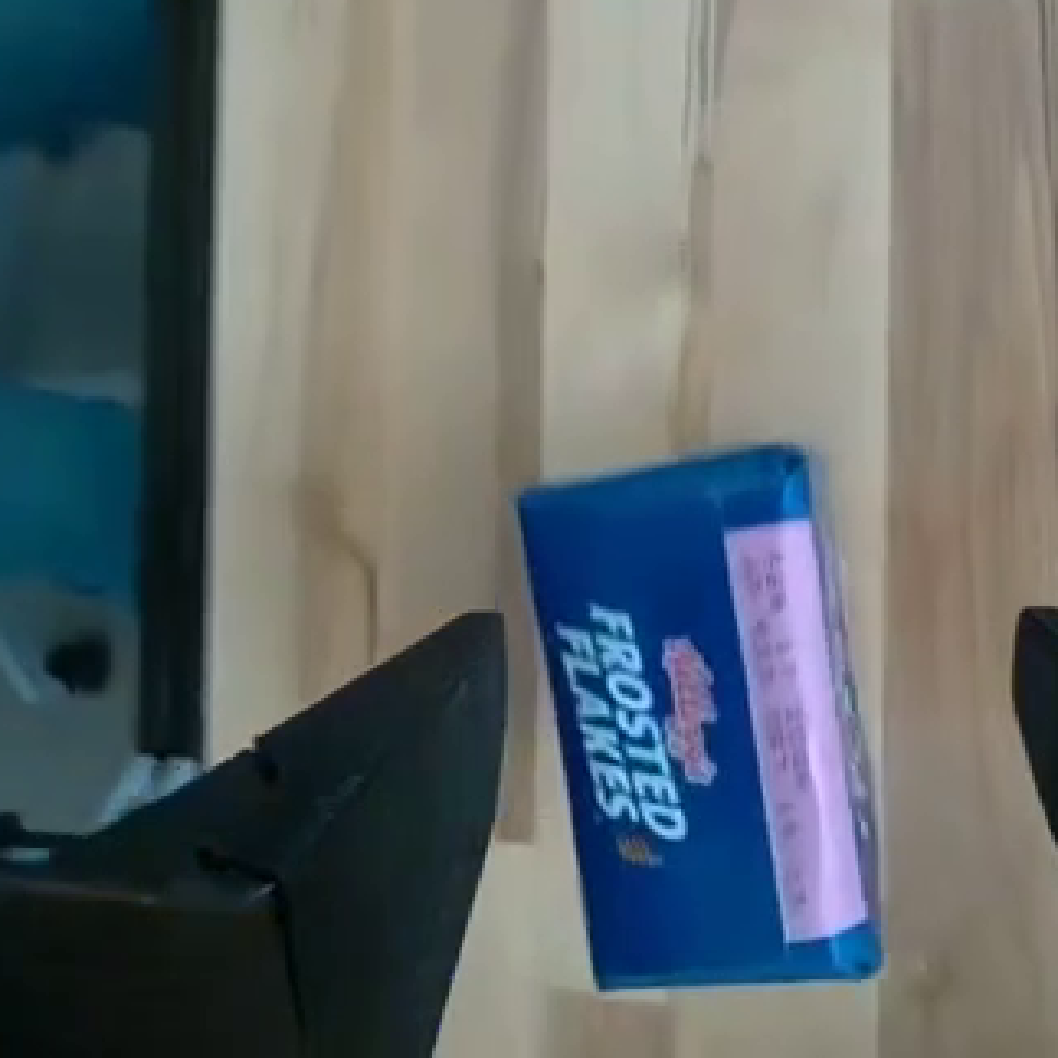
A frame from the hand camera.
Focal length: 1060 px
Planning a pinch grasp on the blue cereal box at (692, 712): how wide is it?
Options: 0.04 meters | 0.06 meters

0.04 meters

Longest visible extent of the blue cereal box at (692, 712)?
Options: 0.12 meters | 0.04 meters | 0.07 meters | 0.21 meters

0.07 meters

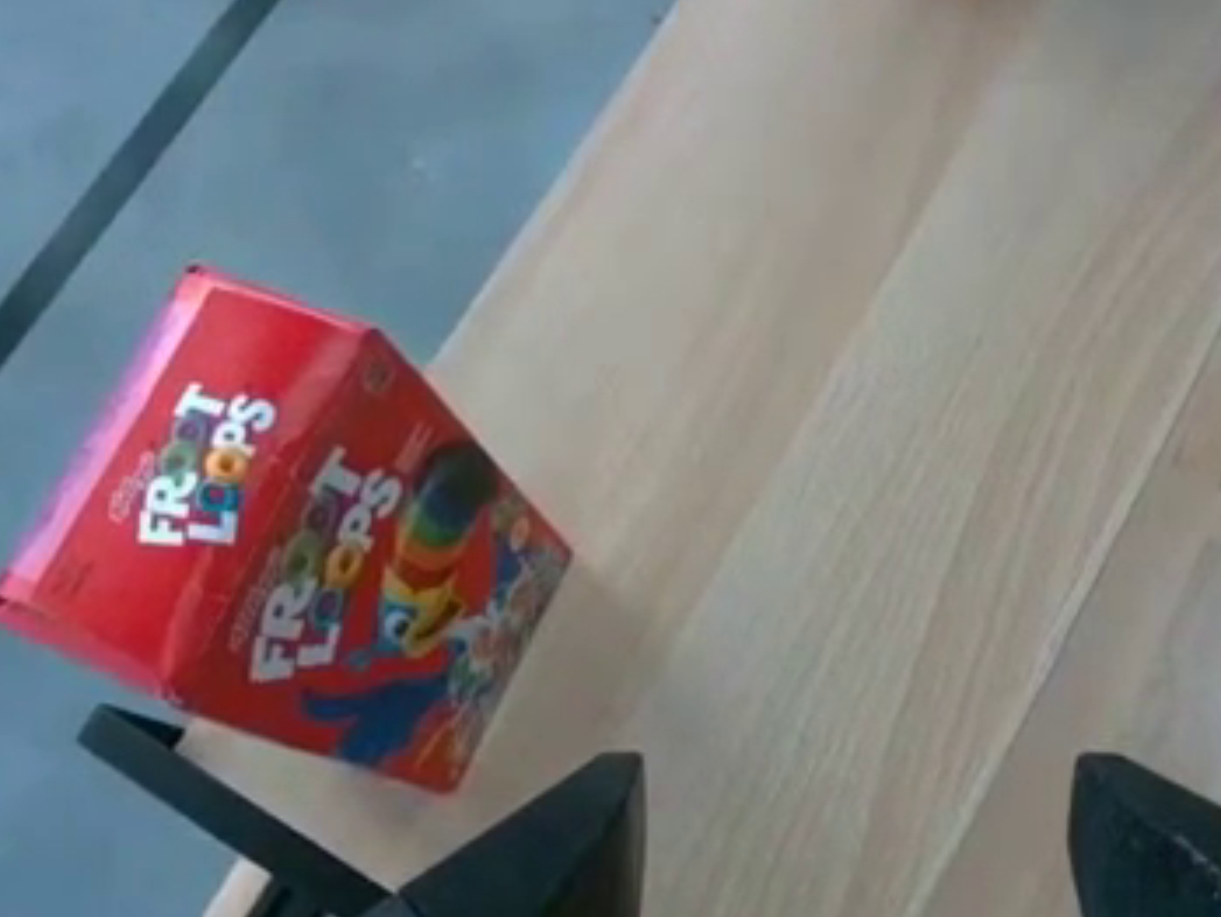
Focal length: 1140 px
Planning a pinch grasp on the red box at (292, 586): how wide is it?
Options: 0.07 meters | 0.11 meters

0.07 meters

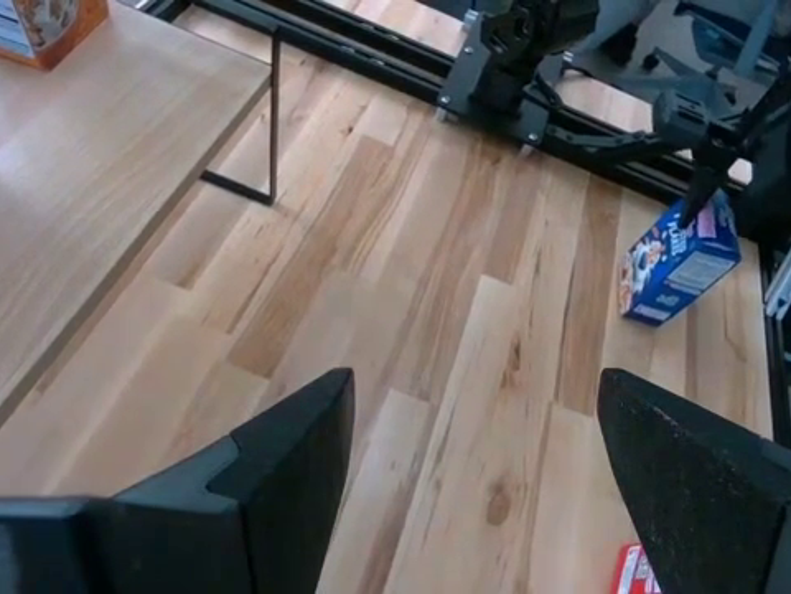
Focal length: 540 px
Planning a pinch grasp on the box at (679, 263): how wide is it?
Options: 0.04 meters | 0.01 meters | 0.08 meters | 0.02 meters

0.08 meters

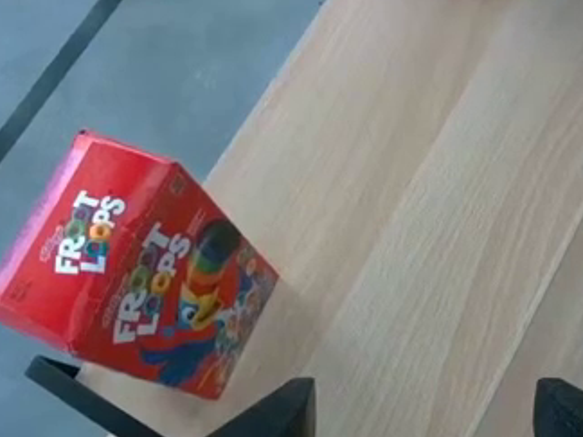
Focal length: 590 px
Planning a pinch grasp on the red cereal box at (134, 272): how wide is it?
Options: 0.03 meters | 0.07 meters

0.07 meters

